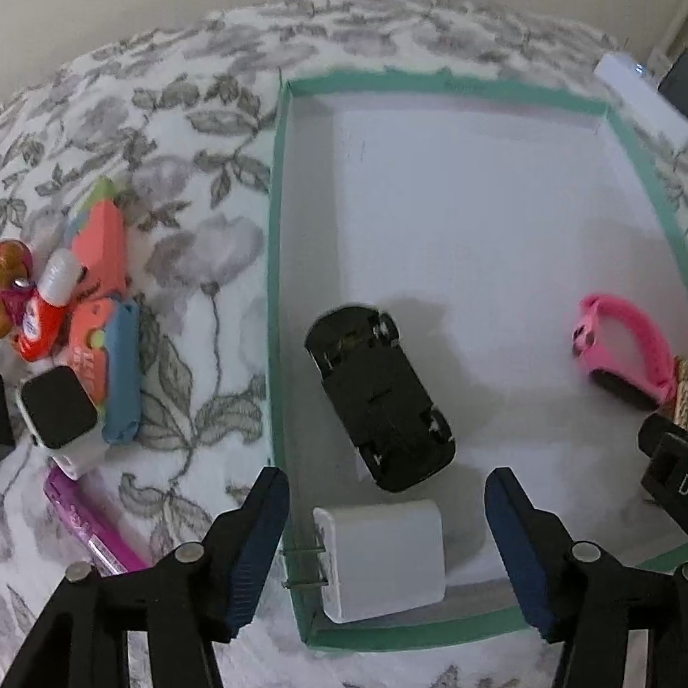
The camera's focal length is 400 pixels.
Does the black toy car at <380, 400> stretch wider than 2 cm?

Yes.

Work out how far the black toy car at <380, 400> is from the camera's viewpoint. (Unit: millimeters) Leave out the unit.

146

